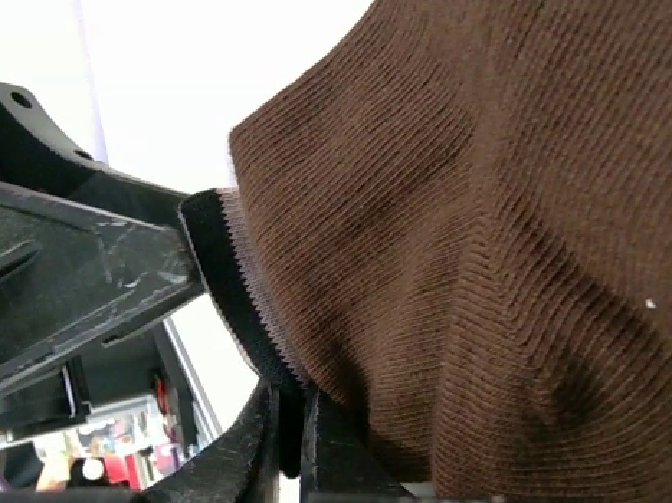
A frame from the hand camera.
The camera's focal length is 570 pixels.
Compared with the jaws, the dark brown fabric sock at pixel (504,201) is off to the right.
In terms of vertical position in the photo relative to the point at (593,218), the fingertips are further down.
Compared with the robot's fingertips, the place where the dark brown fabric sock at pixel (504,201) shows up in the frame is higher.
